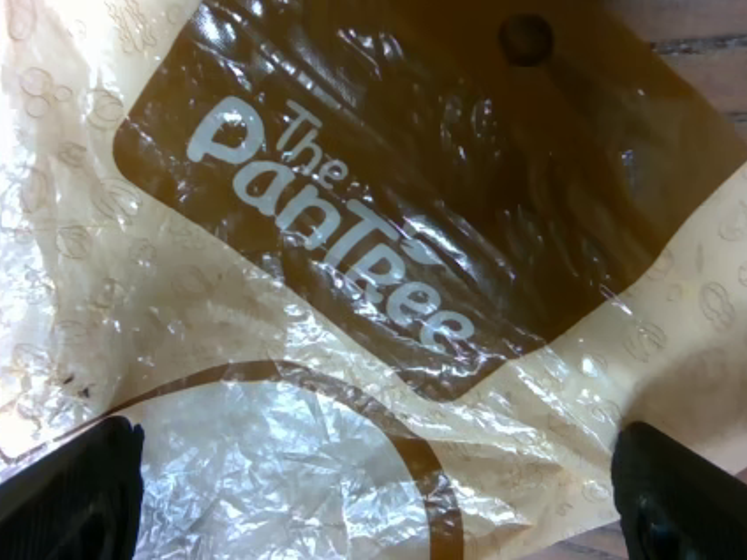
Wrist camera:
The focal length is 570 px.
From the wrist camera, does the brown packet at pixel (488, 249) show up left or right of the gripper? Answer: right
I'd like the distance from the camera to the brown packet. In cm, please. No need to be exact. Answer: 9
